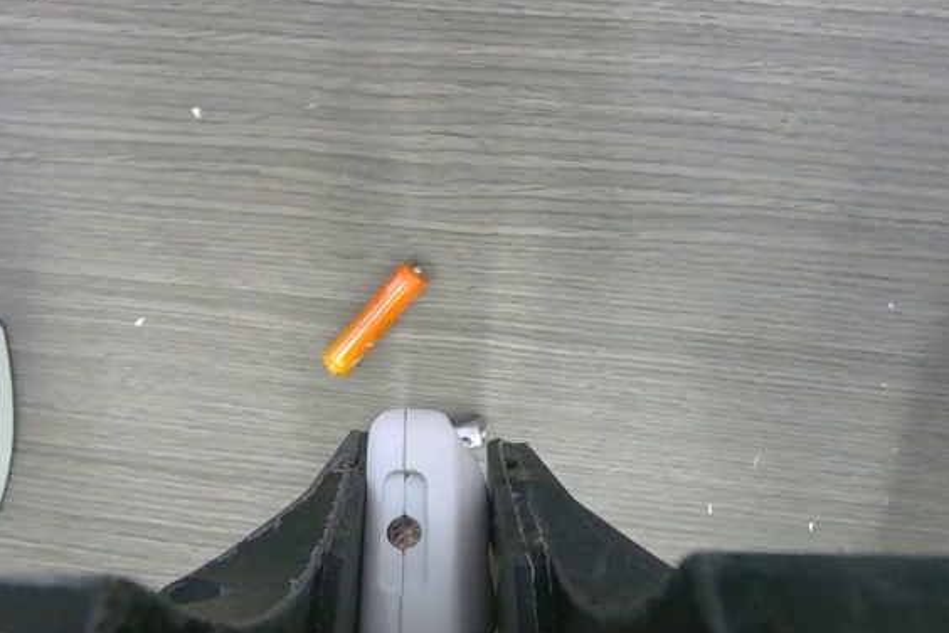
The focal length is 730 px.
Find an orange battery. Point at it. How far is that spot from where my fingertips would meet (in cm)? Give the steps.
Where the fingertips would meet: pixel (442, 459), depth: about 14.9 cm
Orange battery: pixel (406, 283), depth: about 22.2 cm
Ahead = object depth - fingertip depth = 22.2 - 14.9 = 7.3 cm
Right of the fingertips: about -1.3 cm
Down from the fingertips: about -4.4 cm
Straight-line distance = sqrt(ahead^2 + right^2 + down^2) = sqrt(7.3^2 + (-1.3)^2 + (-4.4)^2) = 8.6 cm
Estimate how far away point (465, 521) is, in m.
0.110
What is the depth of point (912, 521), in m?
0.240
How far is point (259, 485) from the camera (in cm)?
26.3
